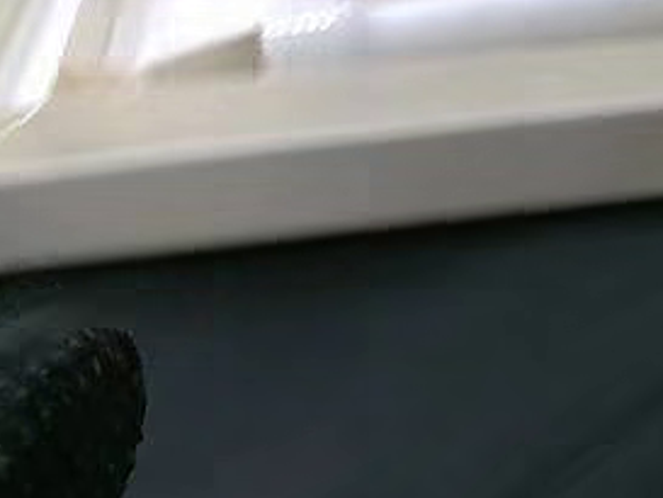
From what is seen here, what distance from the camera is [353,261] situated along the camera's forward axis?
0.311 meters

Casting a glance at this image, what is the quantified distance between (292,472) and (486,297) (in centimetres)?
8.5

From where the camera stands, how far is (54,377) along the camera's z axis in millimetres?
81

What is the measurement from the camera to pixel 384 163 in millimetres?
321

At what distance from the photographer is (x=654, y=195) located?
32.7cm

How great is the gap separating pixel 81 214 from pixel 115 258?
1.8cm

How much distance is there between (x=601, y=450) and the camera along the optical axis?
23.6cm

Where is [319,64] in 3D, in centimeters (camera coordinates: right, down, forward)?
(-0.5, -6.8, 36.3)

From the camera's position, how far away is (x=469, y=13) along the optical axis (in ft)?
1.230

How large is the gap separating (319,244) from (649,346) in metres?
0.110

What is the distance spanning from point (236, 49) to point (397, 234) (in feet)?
0.358

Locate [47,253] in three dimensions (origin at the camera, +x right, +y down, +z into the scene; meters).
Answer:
(-0.089, 0.002, 0.314)

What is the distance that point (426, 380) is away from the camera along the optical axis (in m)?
0.263

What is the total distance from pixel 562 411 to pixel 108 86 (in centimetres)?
20.9

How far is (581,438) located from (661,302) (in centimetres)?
6.1

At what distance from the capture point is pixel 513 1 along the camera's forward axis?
14.85 inches

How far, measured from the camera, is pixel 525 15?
37.3 centimetres

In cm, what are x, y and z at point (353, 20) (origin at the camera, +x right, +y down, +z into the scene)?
(0.8, -8.8, 38.3)
